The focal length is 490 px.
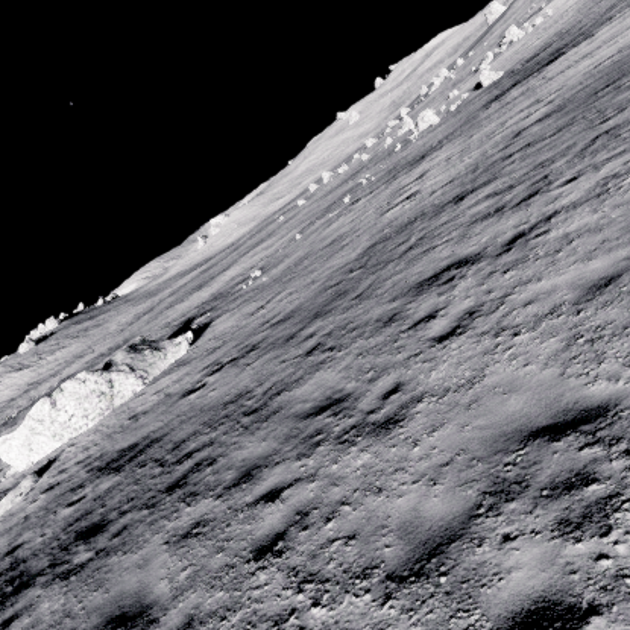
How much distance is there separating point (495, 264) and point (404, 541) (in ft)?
18.8

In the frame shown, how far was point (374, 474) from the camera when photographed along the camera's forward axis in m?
5.93

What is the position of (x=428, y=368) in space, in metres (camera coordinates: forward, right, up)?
(7.36, 1.63, -0.77)

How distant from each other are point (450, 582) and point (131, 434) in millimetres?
13098

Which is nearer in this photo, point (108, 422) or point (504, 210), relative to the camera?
point (504, 210)

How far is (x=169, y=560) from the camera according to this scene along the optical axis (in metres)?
6.95

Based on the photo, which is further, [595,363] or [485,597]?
[595,363]

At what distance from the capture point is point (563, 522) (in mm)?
4003

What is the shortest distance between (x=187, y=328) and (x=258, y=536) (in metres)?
24.7

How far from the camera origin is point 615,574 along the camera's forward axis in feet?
11.4

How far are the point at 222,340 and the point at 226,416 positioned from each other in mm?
9071

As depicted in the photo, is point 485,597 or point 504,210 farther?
point 504,210

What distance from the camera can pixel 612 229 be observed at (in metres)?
7.50

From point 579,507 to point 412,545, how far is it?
1.45 metres

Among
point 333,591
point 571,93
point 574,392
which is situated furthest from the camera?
point 571,93

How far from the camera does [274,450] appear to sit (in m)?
8.10

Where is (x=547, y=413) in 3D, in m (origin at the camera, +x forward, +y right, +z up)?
(5.14, 2.29, -0.98)

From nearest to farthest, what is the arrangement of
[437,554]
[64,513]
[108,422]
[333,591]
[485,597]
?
[485,597] → [437,554] → [333,591] → [64,513] → [108,422]

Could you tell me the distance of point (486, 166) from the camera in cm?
1574

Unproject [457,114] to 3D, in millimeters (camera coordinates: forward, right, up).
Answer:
(36141, 10208, 14705)

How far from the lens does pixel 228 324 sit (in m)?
22.3

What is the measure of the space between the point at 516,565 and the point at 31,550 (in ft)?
37.7

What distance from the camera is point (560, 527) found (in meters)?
3.98
